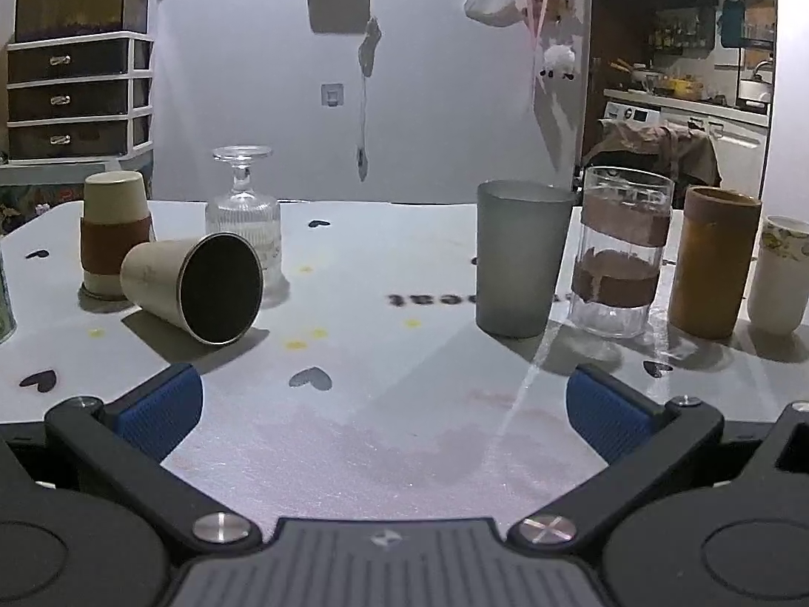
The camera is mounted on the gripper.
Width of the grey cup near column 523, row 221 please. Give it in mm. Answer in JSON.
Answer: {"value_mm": 65}
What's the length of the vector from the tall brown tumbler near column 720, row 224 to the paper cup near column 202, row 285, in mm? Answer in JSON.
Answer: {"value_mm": 413}
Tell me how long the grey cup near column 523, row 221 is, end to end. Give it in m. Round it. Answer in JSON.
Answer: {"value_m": 0.12}
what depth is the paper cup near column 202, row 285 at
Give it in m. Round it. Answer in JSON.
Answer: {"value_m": 0.40}
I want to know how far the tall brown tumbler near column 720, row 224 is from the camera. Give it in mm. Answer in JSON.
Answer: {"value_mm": 388}
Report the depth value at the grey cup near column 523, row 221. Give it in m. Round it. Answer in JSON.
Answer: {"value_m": 0.39}
